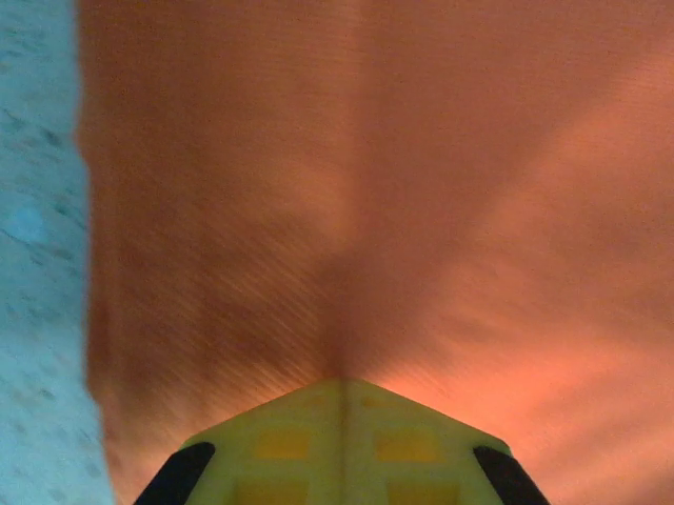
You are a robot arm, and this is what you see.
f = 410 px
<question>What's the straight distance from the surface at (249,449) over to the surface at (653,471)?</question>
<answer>14.8 cm</answer>
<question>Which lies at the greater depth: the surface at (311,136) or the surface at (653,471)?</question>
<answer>the surface at (653,471)</answer>
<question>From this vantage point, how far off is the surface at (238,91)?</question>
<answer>8.4 cm</answer>
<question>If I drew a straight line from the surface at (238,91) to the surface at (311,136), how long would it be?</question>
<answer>1.7 cm</answer>
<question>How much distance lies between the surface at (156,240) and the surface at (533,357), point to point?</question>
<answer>10.1 cm</answer>
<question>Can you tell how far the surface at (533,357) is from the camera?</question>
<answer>11.1 cm</answer>
